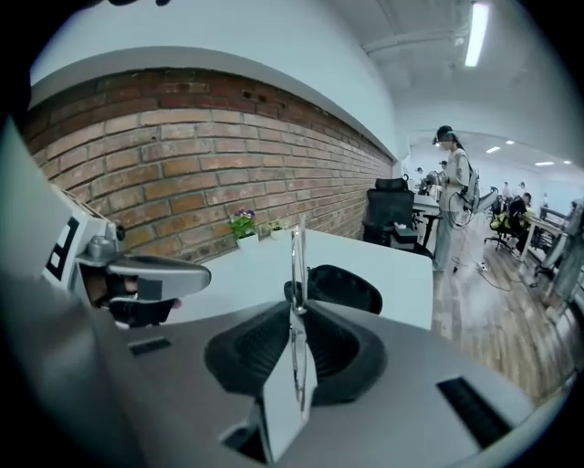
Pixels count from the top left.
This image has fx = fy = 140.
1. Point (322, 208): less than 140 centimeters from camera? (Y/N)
Y
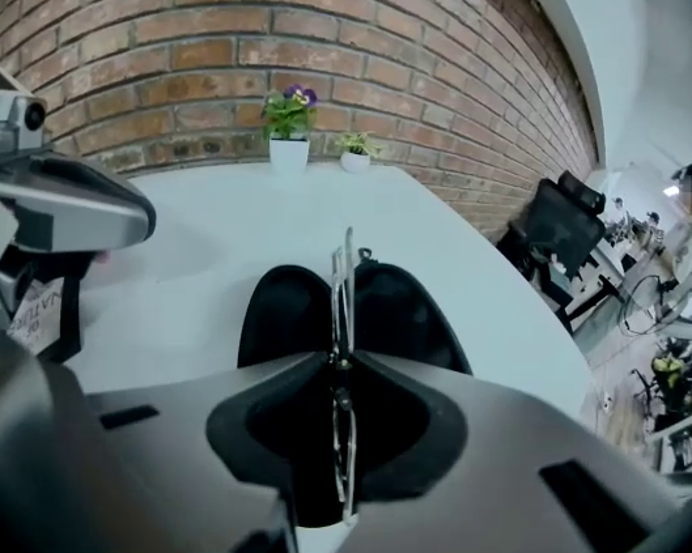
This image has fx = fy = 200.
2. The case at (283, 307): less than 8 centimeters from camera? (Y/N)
N
